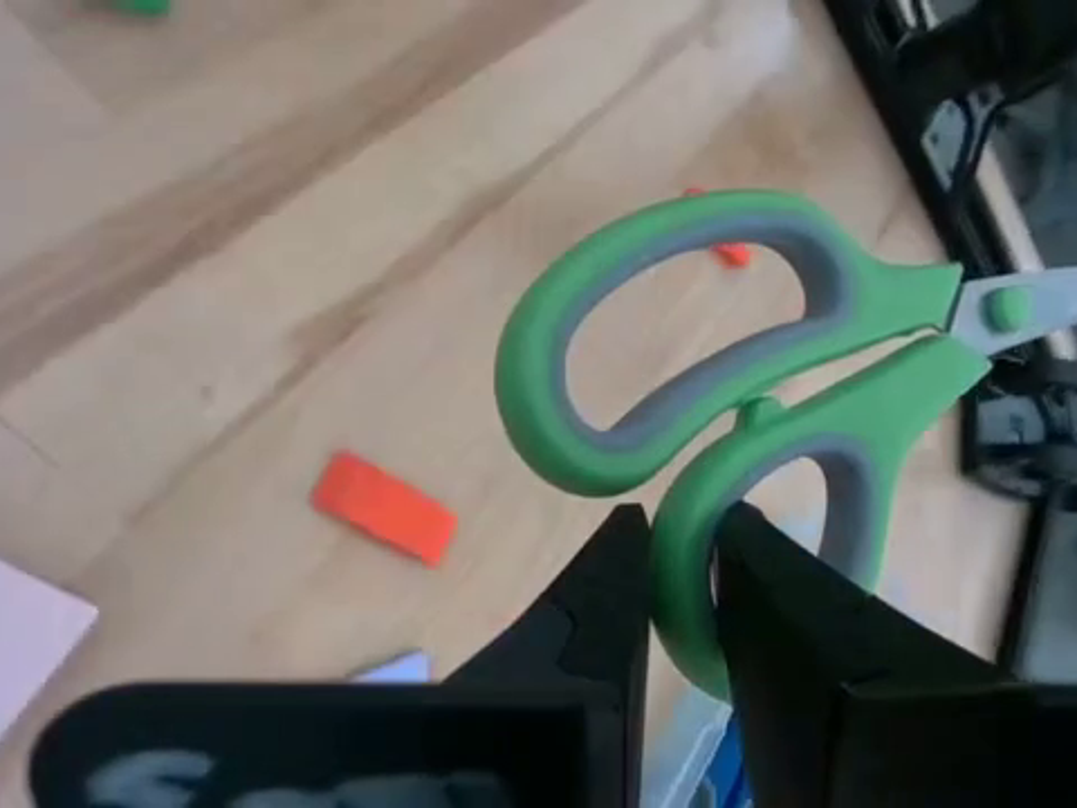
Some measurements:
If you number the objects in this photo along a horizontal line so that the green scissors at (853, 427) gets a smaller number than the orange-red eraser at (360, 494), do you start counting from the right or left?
right
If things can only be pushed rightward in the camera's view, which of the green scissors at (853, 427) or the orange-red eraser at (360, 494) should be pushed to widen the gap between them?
the green scissors
